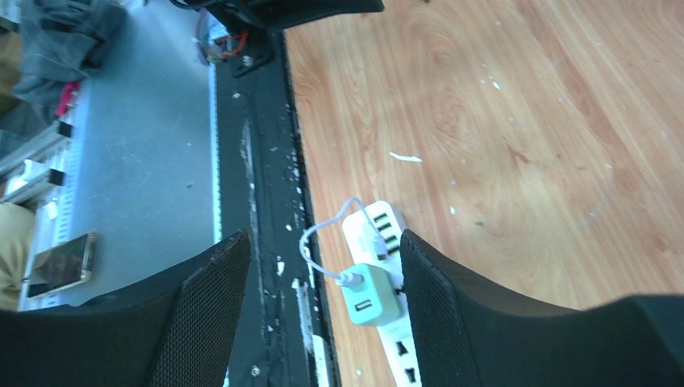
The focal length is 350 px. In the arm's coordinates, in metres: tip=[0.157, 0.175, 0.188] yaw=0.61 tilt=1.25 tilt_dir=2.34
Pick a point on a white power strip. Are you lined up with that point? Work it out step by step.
White power strip: pixel (395, 330)
Spot straight below the gripper: (418, 278)
Gap right in the image: about -0.013 m
Gap up in the image: about -0.042 m
Image right, in the arm's axes = (cos(yaw), sin(yaw)) = (cos(0.61), sin(0.61)) = (0.820, 0.573)
Image up, in the arm's axes = (-sin(yaw), cos(yaw)) = (-0.573, 0.820)
Move = gap right * image right + gap up * image up = -0.013 * (0.820, 0.573) + (-0.042) * (-0.573, 0.820) = (0.013, -0.042) m
Goal = tip + move = (0.157, 0.175) + (0.013, -0.042) = (0.170, 0.133) m
Distance to move = sqrt(0.013^2 + (-0.042)^2) = 0.044 m
Lined up (within 0.02 m)? 0.044 >= 0.02, so no
